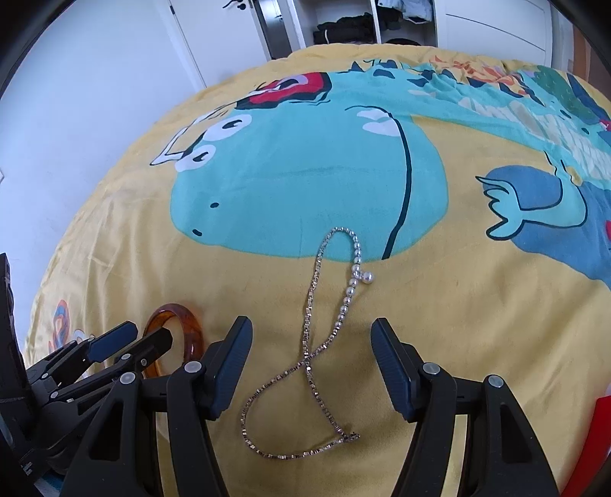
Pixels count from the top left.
1. Range to the surface at (249,207)?
(1) 0.202 meters
(2) 0.106 meters
(1) 0.202 meters
2. Could you work out the distance between the surface at (249,207) and the bedspread at pixel (438,306)?
(1) 0.170 meters
(2) 0.105 meters
(3) 0.064 meters
(1) 0.170 meters
3. Estimate how far from the lens the bedspread at pixel (438,306) is.
(1) 0.496 meters
(2) 0.126 meters
(3) 0.249 meters
(2) 0.126 meters
4. Work out how far the surface at (182,313) is from the camera's viewpoint.
(1) 0.155 meters
(2) 0.292 meters
(1) 0.155 meters
5. Does the surface at (272,229) fall at a range of less than 0.1 meters from the camera?
(1) Yes
(2) No
(2) No
6. Let me know the depth of the surface at (317,69).
(1) 0.416 meters
(2) 0.197 meters
(1) 0.416 meters
